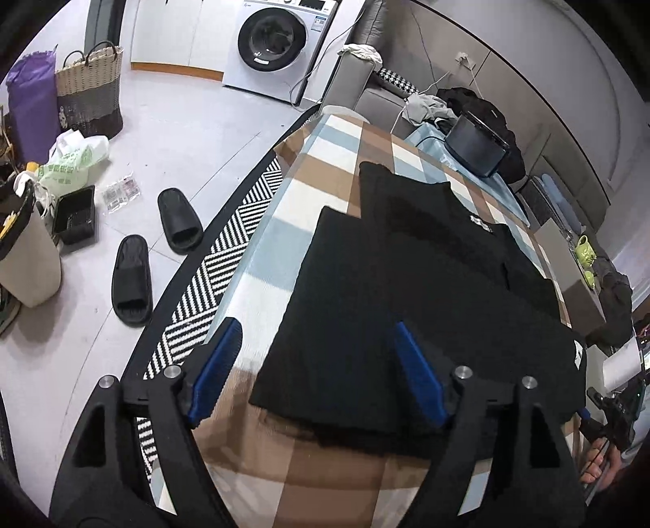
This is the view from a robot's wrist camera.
Operator: Find a sofa. Give the pixel, then the depth in inches. Not visible? Then just say 'skip'.
Robot: <366, 81>, 52.8 inches
Operator: How far is the striped rug at <228, 252> from where the picture was taken (inches)? Digits only. Not visible? Then just say 'skip'.
Robot: 33.3
